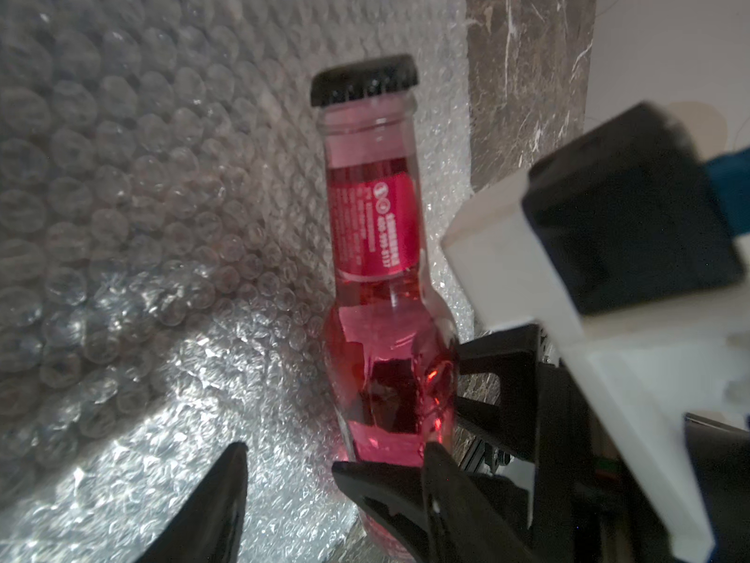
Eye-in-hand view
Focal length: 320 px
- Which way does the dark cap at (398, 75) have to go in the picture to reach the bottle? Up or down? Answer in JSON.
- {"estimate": "down"}
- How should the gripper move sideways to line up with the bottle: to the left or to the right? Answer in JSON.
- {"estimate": "right"}
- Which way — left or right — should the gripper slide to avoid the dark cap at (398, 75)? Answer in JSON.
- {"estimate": "left"}
